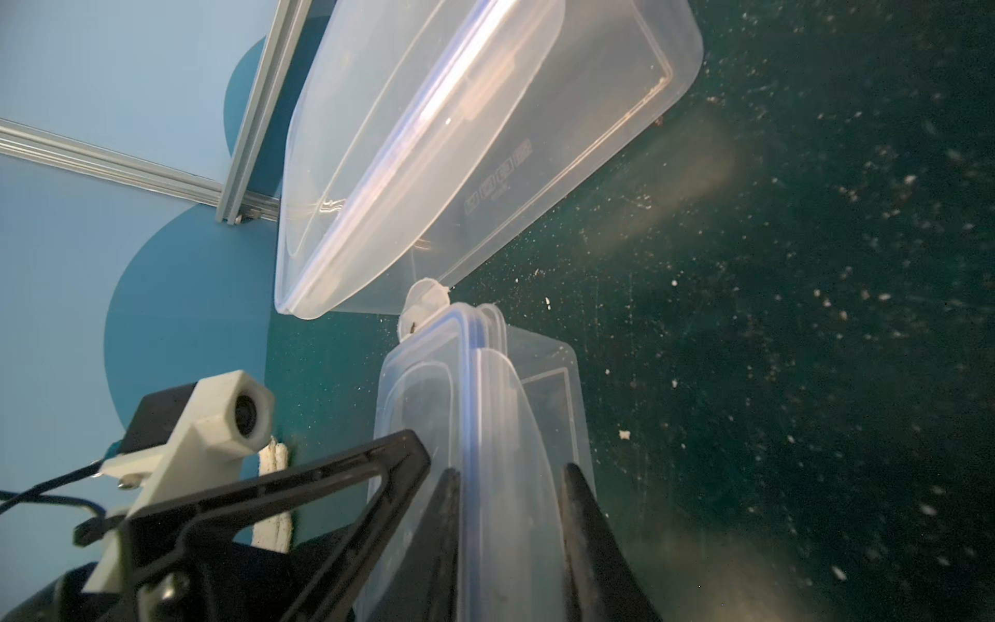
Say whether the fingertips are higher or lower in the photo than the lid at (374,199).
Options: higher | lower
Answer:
lower
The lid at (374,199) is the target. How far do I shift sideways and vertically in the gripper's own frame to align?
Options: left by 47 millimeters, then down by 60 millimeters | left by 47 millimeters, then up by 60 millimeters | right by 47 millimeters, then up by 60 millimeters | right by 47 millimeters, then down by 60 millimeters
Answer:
left by 47 millimeters, then up by 60 millimeters
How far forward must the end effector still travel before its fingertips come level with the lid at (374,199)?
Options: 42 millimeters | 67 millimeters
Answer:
67 millimeters
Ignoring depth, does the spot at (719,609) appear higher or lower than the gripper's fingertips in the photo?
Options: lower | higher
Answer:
lower
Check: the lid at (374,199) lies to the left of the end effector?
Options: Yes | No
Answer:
Yes
